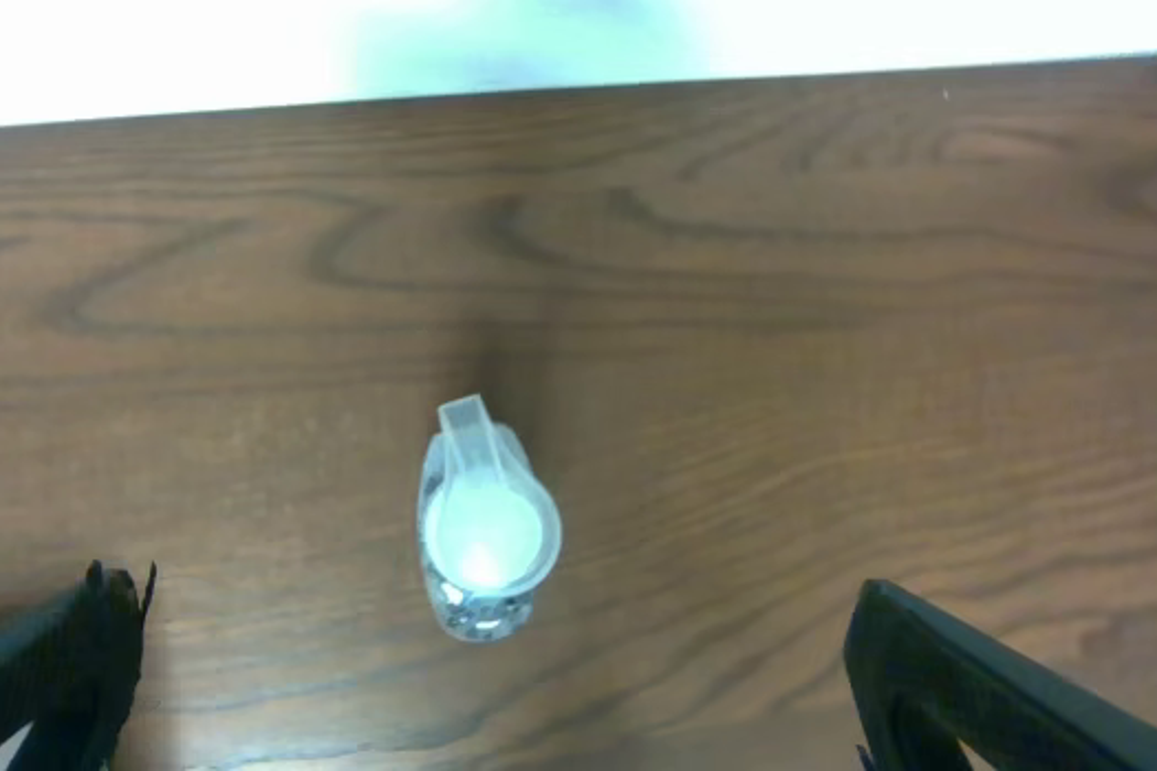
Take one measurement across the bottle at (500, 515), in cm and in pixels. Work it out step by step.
Actual span ≈ 4.7 cm
Endpoints: (417, 525), (555, 510)
Span in the image = √((555 - 417)² + (525 - 510)²) = 139 px
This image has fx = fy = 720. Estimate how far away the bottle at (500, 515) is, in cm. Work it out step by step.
Depth = focal length · actual span / span in the image = 720 · 4.7 / 139 = 24.3 cm
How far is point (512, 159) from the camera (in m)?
0.401
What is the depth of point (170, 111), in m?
0.381
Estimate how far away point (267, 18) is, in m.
0.316
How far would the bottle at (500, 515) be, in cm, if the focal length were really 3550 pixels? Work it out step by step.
Depth = focal length · actual span / span in the image = 3550 · 4.7 / 139 = 120.0 cm
